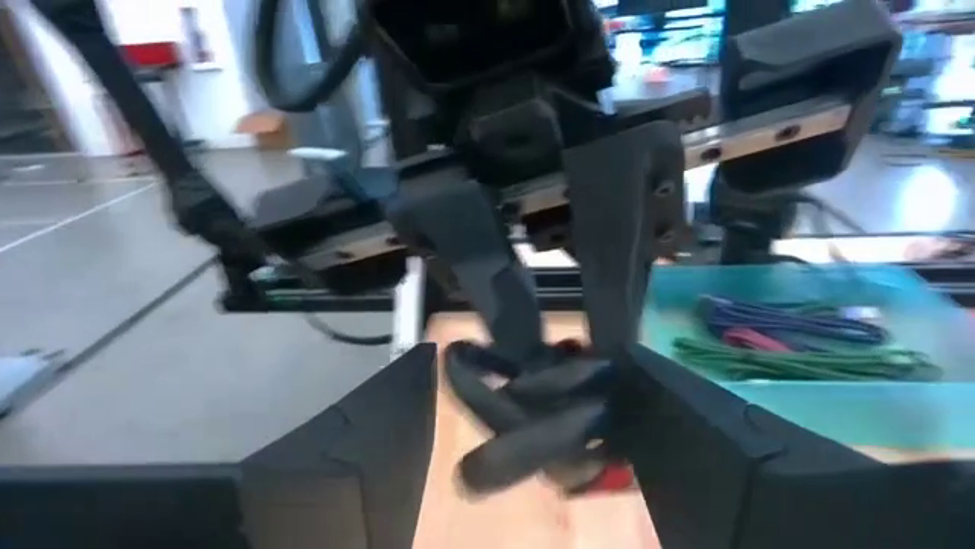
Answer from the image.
Straight-line range from the fingertips to the teal bin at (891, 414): 0.39 meters.
